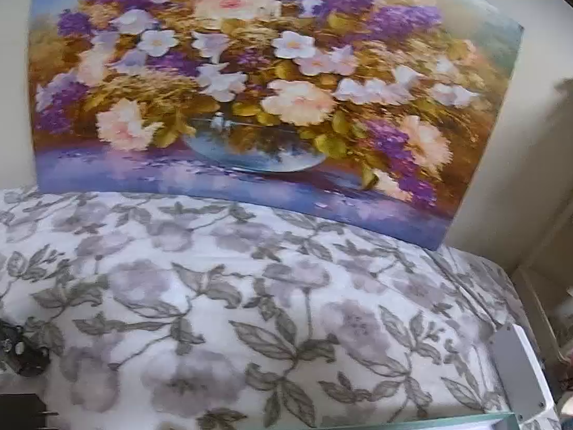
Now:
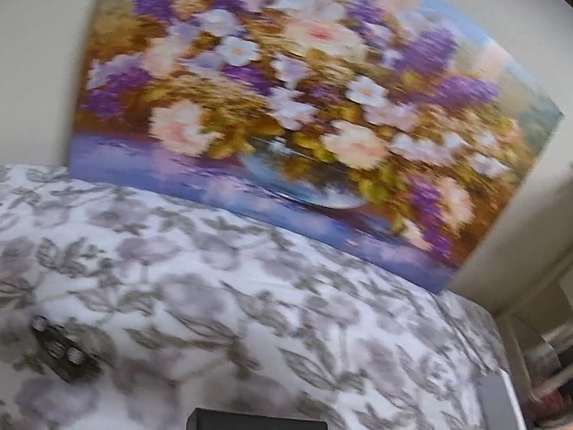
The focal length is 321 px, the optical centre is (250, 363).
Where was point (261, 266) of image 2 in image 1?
[215, 242]
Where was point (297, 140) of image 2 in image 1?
[236, 110]
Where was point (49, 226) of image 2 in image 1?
[19, 240]
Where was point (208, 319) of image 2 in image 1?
[151, 300]
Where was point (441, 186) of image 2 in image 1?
[406, 127]
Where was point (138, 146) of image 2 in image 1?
[92, 152]
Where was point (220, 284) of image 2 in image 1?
[170, 265]
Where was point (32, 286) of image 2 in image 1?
[1, 295]
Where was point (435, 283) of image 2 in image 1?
[428, 238]
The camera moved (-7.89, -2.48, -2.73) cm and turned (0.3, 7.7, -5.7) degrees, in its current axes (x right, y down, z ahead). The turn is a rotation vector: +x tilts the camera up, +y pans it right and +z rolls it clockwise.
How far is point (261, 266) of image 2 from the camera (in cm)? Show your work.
Match in image 1: (215, 242)
Lens distortion: too large to triangulate
Estimated depth ~ 34.3 cm
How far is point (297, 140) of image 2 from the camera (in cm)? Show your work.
Match in image 1: (236, 110)
Lens distortion: too large to triangulate
Estimated depth ~ 29.9 cm
